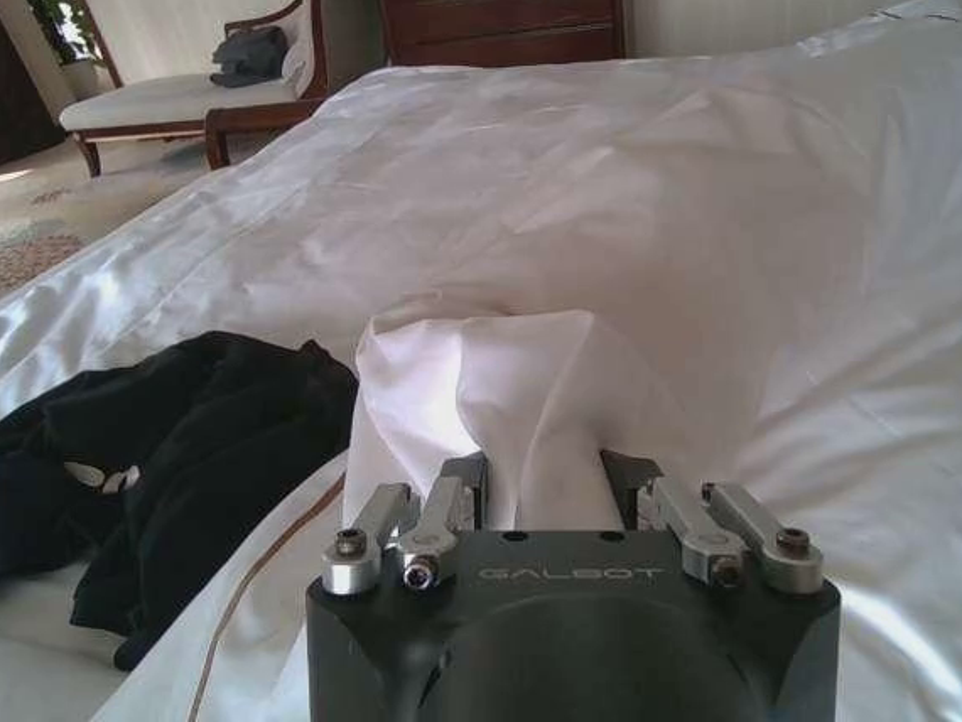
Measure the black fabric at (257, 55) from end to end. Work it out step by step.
Physical size: about 35.9 cm
Edges: (217, 62), (285, 51)
Size in pixels = sqrt((285 - 217)^2 + (62 - 51)^2) = 69 px
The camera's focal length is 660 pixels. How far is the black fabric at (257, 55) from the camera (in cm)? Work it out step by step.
Depth = focal length * physical size / size in pixels = 660 * 35.9 / 69 = 343.4 cm
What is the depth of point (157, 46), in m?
4.043
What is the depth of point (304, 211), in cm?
99.3
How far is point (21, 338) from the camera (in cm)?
77.9
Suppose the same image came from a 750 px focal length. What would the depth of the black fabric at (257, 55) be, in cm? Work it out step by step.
Depth = focal length * physical size / size in pixels = 750 * 35.9 / 69 = 390.2 cm
